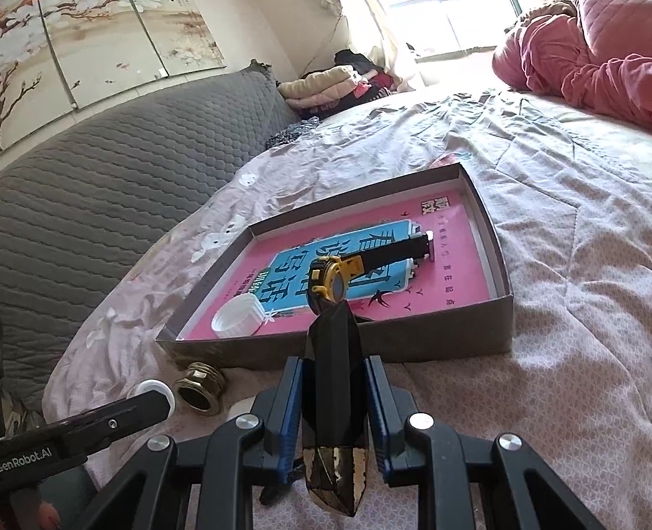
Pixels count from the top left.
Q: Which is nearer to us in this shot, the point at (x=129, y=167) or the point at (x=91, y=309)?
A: The point at (x=91, y=309)
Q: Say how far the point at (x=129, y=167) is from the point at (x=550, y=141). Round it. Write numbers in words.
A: One hundred thirteen centimetres
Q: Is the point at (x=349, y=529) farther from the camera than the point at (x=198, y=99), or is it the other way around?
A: The point at (x=198, y=99)
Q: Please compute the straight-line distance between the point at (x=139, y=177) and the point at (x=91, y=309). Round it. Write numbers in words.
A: Forty-seven centimetres
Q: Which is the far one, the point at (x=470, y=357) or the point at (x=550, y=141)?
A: The point at (x=550, y=141)
